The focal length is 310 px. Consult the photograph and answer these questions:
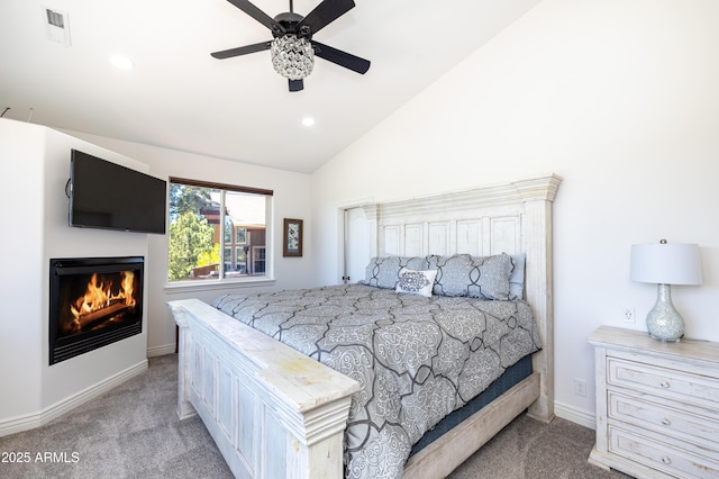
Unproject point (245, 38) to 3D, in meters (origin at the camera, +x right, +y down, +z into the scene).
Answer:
(-0.92, -1.62, 2.50)

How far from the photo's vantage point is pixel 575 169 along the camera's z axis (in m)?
2.41

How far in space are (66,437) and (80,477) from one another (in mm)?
568

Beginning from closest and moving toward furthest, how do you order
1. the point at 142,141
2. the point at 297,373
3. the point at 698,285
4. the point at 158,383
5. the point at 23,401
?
1. the point at 297,373
2. the point at 698,285
3. the point at 23,401
4. the point at 158,383
5. the point at 142,141

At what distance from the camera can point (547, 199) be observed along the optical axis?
2.46 meters

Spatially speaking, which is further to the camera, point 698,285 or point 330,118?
point 330,118

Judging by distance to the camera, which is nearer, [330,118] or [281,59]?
[281,59]

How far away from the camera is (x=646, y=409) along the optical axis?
1.76m

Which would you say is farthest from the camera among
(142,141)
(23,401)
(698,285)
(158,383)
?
(142,141)

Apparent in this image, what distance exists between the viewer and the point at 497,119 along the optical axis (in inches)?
114

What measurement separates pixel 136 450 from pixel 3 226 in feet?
6.12

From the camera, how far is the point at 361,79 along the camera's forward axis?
3.18m

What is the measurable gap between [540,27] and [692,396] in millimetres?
2810

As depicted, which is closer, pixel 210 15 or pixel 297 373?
pixel 297 373

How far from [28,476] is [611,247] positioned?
13.1ft

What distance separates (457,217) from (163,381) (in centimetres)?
333

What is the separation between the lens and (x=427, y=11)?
2531 millimetres

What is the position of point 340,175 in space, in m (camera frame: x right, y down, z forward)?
(-0.28, -0.95, 4.63)

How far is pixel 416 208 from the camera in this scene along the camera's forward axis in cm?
353

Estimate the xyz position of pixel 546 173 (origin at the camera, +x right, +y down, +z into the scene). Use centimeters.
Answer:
(152, -53, 251)

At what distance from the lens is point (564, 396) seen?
243cm

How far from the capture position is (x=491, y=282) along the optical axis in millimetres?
2480

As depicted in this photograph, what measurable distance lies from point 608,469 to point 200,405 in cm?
261
